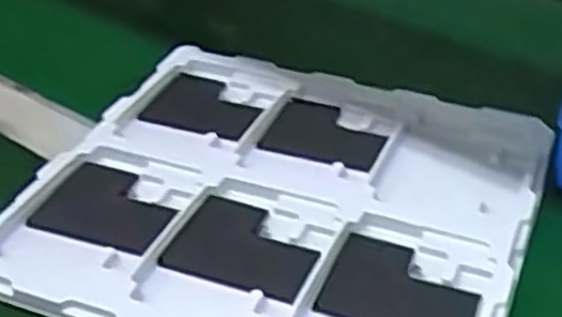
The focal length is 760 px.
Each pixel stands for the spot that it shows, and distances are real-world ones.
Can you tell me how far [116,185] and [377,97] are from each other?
0.690ft

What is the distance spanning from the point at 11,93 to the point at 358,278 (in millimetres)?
347

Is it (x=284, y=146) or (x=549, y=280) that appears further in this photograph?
(x=284, y=146)

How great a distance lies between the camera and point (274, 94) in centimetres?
61.6

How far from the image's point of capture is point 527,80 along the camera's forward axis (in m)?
0.72

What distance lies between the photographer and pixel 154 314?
43.4 cm

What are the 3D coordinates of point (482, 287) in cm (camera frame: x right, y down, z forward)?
(12.0, 7.7, 44.3)

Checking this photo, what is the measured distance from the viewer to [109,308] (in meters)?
0.44

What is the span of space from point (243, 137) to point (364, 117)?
96 mm

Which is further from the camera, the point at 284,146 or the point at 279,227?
the point at 284,146

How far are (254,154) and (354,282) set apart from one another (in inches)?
5.71

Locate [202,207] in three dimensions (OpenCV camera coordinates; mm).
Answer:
(-52, 33, 519)

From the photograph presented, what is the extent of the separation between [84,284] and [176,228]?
0.07 meters

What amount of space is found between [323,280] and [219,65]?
0.27 metres

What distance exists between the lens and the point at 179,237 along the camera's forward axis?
49.9 centimetres

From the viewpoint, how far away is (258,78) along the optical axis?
0.64m

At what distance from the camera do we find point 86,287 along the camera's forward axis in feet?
1.51

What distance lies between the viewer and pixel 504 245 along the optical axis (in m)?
0.46

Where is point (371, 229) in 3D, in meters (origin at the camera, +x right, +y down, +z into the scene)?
(0.059, 0.046, 0.485)

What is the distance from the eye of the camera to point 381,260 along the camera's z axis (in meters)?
0.47
